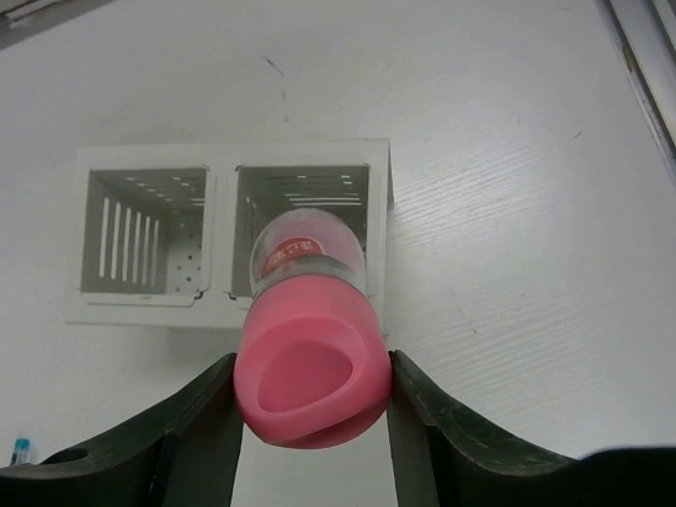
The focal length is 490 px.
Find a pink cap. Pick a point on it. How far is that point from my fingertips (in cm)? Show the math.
Where the fingertips would meet: at (316, 361), depth ≈ 14.9 cm
Pink cap: at (313, 366), depth ≈ 12.3 cm
Ahead = object depth - fingertip depth = 12.3 - 14.9 = -2.6 cm
Right of the fingertips ≈ 0.0 cm
Down from the fingertips ≈ -0.2 cm
Total distance = √(ahead² + right² + down²) = √((-2.6)² + 0.0² + (-0.2)²) = 2.6 cm
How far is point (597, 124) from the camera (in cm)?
37.6
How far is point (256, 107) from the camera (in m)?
0.415
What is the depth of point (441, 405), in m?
0.099
